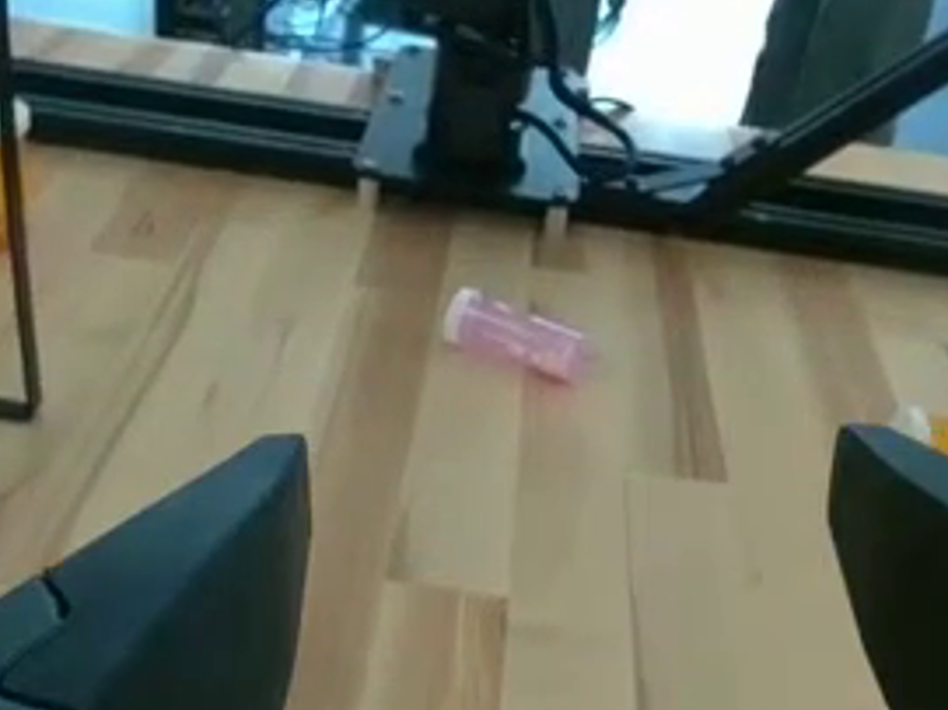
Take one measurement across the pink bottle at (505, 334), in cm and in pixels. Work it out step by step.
Actual size ≈ 6.9 cm
Endpoints: (445, 311), (586, 365)
Apparent size = √((586 − 445)² + (365 − 311)²) = 151 px
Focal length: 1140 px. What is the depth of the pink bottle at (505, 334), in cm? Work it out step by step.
Depth = focal length × actual size / apparent size = 1140 × 6.9 / 151 = 52.1 cm
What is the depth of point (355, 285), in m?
0.56
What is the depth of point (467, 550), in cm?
41.6
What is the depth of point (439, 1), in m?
0.59
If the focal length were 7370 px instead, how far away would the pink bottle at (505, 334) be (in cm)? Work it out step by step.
Depth = focal length × actual size / apparent size = 7370 × 6.9 / 151 = 336.8 cm
